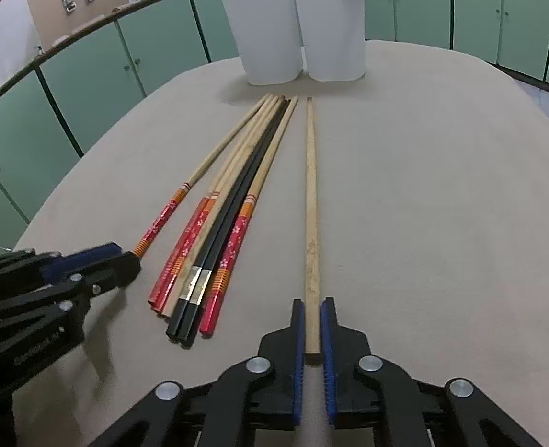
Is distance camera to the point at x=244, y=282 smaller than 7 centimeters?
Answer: no
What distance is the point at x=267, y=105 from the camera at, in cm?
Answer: About 26.8 centimeters.
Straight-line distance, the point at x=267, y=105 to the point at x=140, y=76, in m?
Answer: approx 1.339 meters
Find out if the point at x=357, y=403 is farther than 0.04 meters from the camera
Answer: yes
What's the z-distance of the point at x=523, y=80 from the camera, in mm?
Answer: It's roughly 1257 millimeters from the lens.
